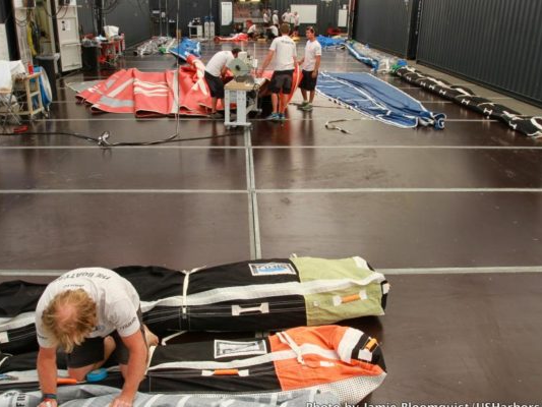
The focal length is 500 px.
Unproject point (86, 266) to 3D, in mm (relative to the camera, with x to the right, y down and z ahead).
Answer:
(-1446, 491, 3844)

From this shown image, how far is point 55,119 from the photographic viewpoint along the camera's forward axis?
8.69 m

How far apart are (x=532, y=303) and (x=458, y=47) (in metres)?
11.7

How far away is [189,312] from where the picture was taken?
9.86 ft

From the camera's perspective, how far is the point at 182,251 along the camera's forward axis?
13.5ft

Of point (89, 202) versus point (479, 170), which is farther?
point (479, 170)

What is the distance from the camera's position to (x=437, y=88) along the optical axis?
11.1m

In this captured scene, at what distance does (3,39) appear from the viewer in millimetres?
8931

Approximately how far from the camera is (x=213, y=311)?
301cm

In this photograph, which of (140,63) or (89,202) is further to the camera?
(140,63)

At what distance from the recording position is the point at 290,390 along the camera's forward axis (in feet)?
8.11

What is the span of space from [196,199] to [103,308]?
3089 millimetres

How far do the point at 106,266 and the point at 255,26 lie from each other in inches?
1053

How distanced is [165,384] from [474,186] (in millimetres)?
4427

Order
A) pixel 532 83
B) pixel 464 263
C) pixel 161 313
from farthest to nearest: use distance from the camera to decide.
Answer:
pixel 532 83 > pixel 464 263 > pixel 161 313

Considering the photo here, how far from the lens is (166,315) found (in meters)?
2.99

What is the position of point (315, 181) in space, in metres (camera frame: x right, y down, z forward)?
(0.52, -0.25, 5.82)

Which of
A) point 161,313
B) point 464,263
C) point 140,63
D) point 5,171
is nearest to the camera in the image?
point 161,313

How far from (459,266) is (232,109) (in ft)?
19.7

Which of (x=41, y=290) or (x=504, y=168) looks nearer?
(x=41, y=290)

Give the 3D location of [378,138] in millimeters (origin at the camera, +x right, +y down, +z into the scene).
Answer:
(1656, -995, 7737)

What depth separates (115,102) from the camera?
9.55 meters

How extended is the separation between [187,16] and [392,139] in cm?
2440
